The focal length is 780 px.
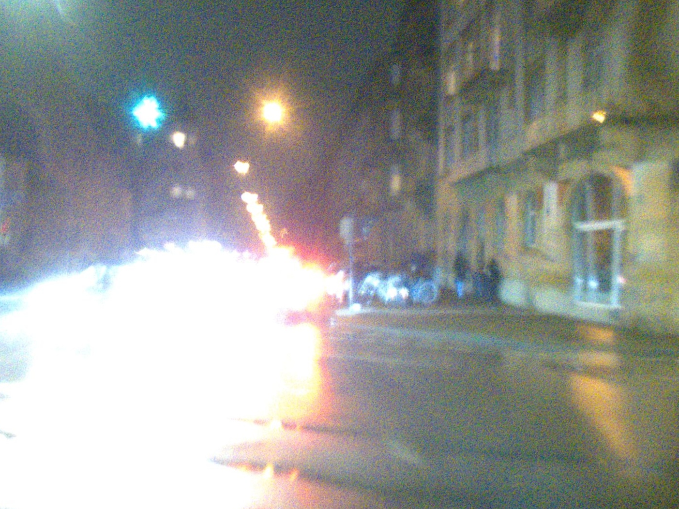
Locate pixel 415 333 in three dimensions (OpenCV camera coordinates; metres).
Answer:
(1.81, 1.80, 18.74)

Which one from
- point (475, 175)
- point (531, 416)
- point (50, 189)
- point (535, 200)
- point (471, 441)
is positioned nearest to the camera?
point (471, 441)

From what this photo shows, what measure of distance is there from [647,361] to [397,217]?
3533 cm

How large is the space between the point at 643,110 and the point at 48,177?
50607 millimetres

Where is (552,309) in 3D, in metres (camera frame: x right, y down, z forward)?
(6.27, 1.55, 23.26)

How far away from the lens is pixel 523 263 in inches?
1057

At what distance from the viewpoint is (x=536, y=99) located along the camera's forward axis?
26391 mm

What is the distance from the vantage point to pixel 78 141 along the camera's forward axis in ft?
204

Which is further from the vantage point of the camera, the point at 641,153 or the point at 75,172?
the point at 75,172

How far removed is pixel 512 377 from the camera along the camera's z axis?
10.9 m

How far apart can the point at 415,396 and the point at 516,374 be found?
245cm

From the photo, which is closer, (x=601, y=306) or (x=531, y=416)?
(x=531, y=416)

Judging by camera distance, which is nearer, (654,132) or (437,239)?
(654,132)

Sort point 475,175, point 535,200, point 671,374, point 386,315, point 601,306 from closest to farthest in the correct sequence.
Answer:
point 671,374 < point 601,306 < point 386,315 < point 535,200 < point 475,175

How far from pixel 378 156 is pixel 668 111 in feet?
143

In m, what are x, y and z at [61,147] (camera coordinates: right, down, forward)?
(-21.58, -7.90, 59.92)

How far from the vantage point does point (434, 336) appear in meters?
18.0

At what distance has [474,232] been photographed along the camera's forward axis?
33679 mm

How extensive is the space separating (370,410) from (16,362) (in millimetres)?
5720

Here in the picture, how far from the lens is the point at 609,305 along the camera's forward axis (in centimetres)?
2017

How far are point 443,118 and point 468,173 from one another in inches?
410

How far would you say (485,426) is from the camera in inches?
287

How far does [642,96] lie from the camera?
58.8 ft
